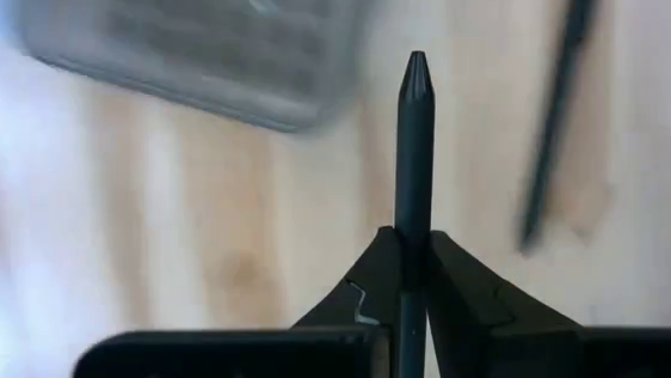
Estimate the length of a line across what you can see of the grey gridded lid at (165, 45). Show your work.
Physical size ≈ 14.8 cm
Endpoints: (26, 45), (356, 45)
Size in pixels = 356 - 26 = 330 px
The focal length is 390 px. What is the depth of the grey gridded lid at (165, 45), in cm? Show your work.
Depth = focal length * physical size / size in pixels = 390 * 14.8 / 330 = 17.5 cm
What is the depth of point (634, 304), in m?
0.208
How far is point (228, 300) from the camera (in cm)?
19.7
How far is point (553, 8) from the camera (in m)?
0.178
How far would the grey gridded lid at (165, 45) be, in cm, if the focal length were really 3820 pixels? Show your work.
Depth = focal length * physical size / size in pixels = 3820 * 14.8 / 330 = 171.3 cm
